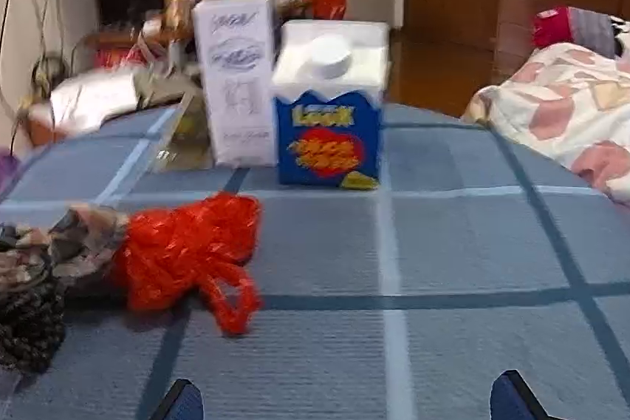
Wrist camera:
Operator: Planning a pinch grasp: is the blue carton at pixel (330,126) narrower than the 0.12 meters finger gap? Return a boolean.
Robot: true
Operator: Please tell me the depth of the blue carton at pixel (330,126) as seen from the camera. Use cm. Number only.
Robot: 29.7
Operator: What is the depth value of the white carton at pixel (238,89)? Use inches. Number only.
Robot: 12.2
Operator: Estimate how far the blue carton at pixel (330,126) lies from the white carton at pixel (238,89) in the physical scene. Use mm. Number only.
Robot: 77
